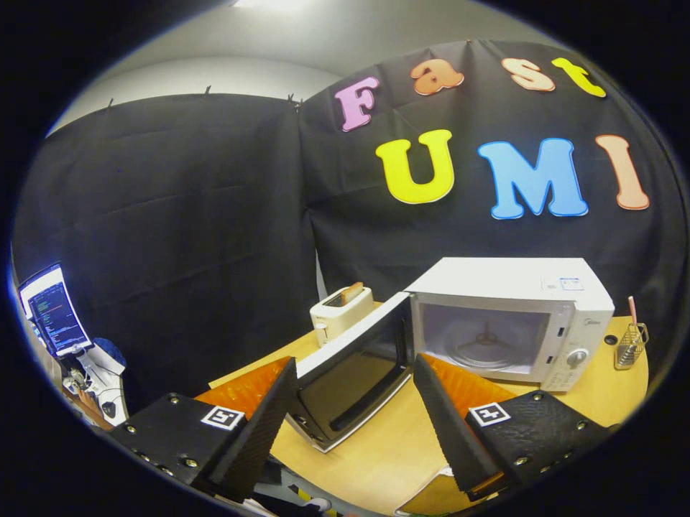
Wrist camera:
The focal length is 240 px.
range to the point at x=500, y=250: 67.5 cm.
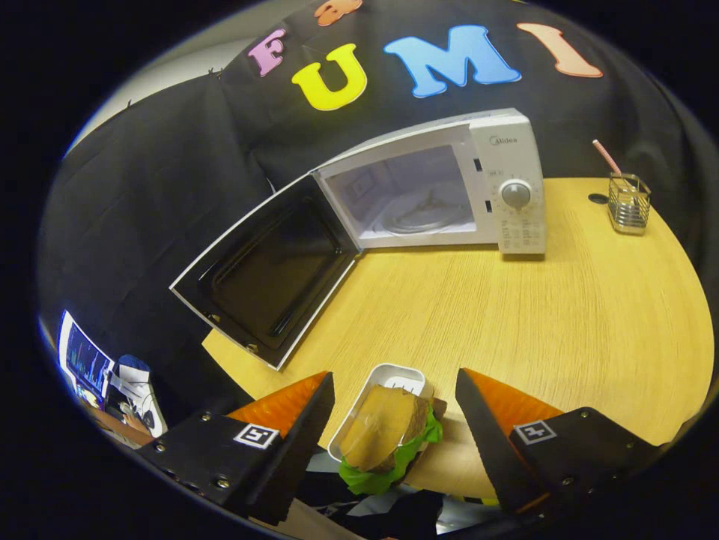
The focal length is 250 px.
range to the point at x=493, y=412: 7.7 cm.
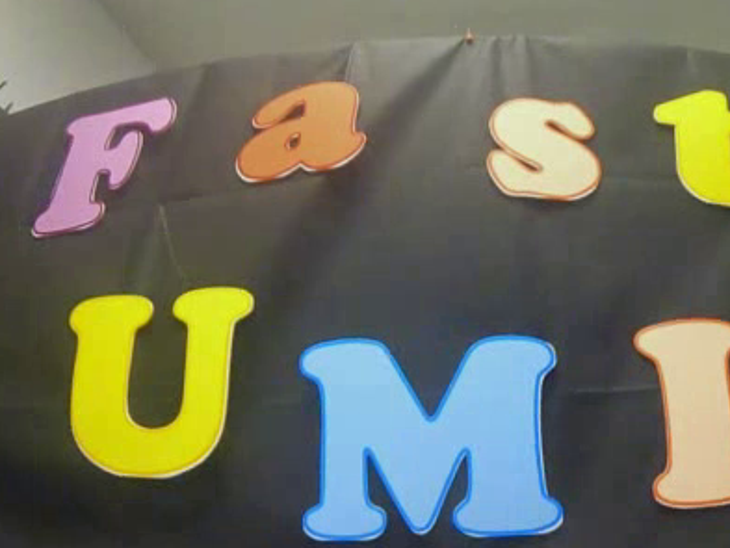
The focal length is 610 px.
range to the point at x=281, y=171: 102.2 cm.
